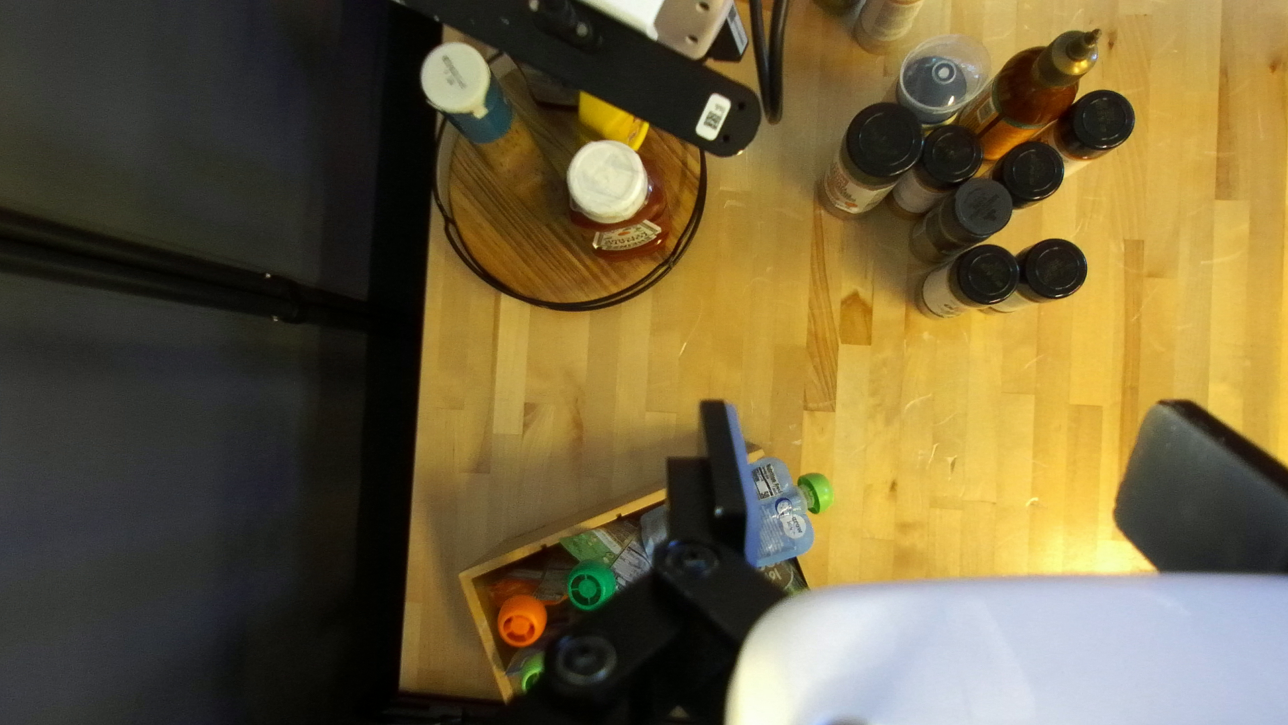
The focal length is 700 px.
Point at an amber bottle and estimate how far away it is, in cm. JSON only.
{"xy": [1030, 94], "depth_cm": 50.6}
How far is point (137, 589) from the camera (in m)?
0.543
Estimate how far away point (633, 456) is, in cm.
64.3
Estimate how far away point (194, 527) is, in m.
0.599
